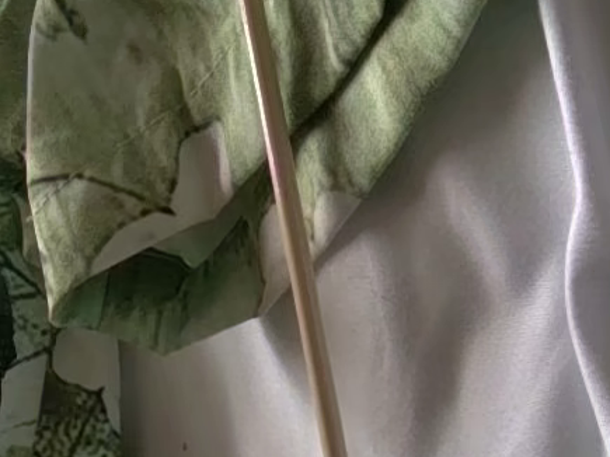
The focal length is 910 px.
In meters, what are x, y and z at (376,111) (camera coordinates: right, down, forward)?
(0.010, -0.017, 0.135)

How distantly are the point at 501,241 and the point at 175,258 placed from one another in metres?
0.087

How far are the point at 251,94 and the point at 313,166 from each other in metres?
0.020

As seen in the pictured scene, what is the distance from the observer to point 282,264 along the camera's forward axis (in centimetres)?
16.4

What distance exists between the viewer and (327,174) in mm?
150

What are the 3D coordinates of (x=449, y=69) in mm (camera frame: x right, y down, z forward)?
(19, -21, 126)

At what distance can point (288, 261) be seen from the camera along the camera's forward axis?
0.163m

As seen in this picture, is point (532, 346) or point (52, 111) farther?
point (52, 111)

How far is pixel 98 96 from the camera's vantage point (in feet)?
0.614

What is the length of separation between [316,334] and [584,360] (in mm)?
57

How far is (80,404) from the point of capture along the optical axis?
0.229 metres

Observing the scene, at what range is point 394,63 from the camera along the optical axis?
128 mm

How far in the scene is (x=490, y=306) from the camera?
12.0 centimetres

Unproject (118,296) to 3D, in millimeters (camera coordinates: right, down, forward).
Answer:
(-38, 14, 184)

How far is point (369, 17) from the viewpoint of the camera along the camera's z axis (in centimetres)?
13.1

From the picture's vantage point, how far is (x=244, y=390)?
0.187 m

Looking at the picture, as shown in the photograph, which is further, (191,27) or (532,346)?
(191,27)

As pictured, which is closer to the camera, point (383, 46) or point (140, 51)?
point (383, 46)

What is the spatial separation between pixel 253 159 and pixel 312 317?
32 millimetres

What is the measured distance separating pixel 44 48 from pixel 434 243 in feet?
0.338

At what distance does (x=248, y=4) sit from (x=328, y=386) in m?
0.065
